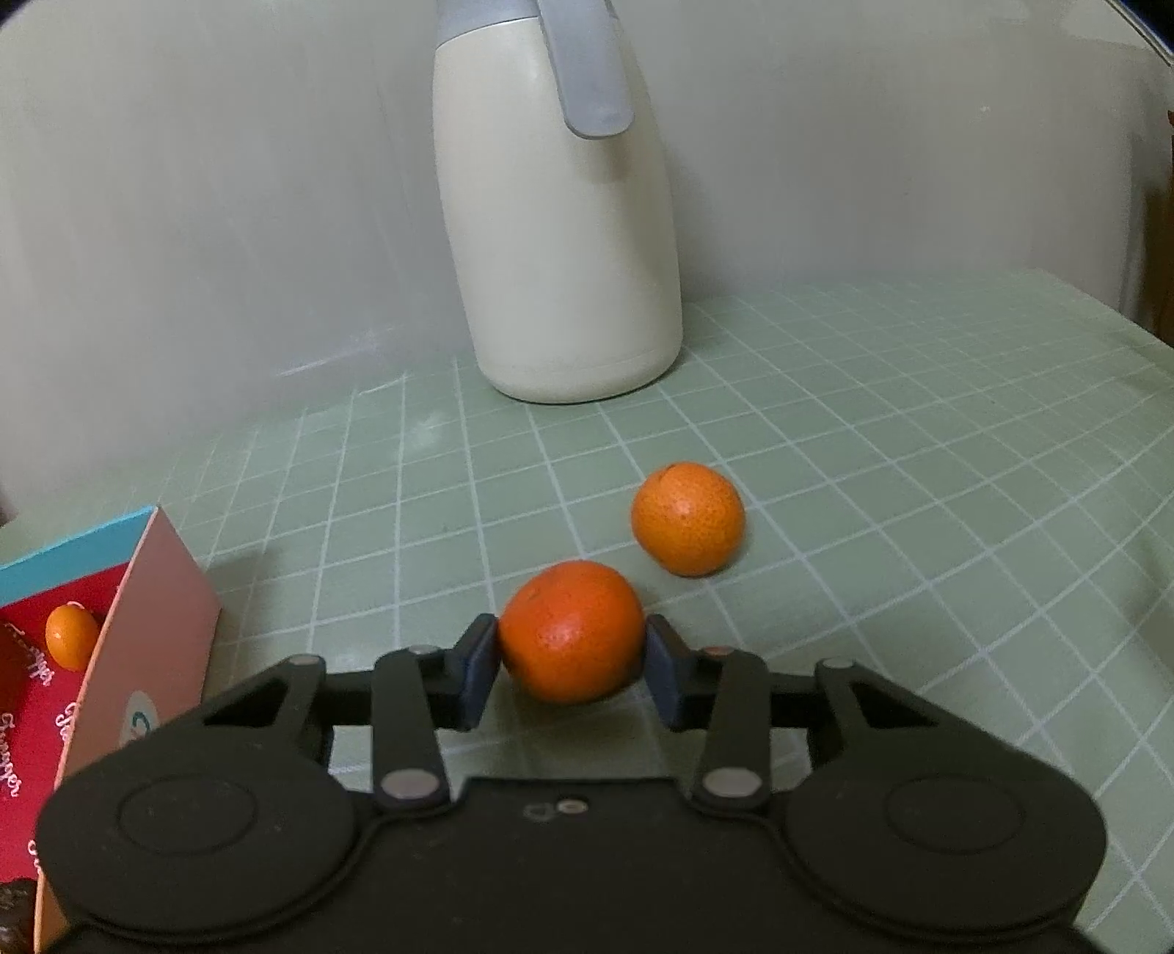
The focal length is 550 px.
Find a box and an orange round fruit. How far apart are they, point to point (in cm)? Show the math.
Box: pixel (132, 571), depth ≈ 14.0 cm
Orange round fruit: pixel (572, 627), depth ≈ 13.2 cm
Gap across the image ≈ 15.1 cm
Depth gap = 14.0 − 13.2 = 0.8 cm
Straight-line distance = √(gap across the image² + depth gap²) = √(15.1² + 0.8²) = 15.1 cm
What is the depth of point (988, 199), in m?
0.411
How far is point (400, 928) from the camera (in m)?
0.037
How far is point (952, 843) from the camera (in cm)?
4.1
